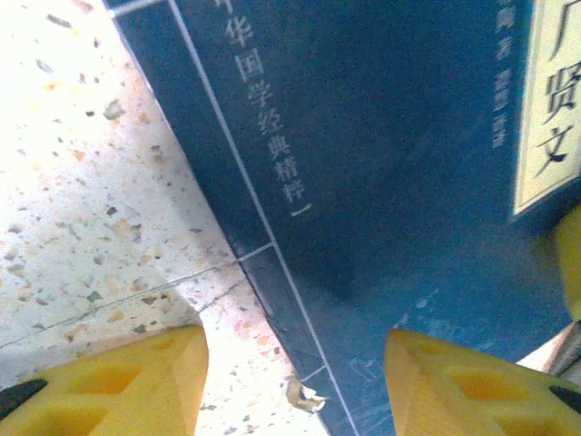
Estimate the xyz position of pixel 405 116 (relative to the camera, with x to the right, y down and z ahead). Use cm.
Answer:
(2.7, -2.3, 8.1)

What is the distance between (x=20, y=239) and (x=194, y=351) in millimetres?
43

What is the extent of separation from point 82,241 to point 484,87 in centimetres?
9.8

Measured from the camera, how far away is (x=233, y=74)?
0.06 metres

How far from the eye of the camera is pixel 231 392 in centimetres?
10.5

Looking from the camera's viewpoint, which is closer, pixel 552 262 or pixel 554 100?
pixel 554 100

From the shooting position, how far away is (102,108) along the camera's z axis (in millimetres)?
63

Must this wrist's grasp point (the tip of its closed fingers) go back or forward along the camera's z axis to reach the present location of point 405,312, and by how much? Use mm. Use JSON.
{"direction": "forward", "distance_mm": 20}

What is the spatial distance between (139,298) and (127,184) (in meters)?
0.03

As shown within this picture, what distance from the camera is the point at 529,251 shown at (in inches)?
5.02

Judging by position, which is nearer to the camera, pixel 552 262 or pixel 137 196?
pixel 137 196

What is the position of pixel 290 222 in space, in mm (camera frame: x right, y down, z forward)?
(0, 1, 82)

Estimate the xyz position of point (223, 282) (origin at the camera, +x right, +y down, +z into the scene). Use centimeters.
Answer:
(-1.7, 1.6, 8.8)

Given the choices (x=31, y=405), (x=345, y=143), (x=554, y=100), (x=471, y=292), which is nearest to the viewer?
(x=31, y=405)

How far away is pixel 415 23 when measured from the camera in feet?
0.24

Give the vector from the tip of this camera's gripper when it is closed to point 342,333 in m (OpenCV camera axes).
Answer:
(0.014, 0.001, 0.013)

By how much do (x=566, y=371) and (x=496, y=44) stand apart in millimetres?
237

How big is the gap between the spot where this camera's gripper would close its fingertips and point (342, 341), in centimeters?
2.1

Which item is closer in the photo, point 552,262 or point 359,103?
point 359,103

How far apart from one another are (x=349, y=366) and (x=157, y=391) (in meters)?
0.07

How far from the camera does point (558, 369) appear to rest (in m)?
0.22

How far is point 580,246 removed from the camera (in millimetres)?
117

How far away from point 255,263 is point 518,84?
82 mm

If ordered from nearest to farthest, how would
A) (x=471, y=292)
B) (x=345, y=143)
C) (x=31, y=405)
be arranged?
1. (x=31, y=405)
2. (x=345, y=143)
3. (x=471, y=292)

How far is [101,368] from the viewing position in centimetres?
7.0

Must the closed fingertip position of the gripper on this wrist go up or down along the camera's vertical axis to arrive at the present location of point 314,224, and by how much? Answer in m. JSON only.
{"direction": "up", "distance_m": 0.032}

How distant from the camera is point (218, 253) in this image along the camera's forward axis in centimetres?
8.5
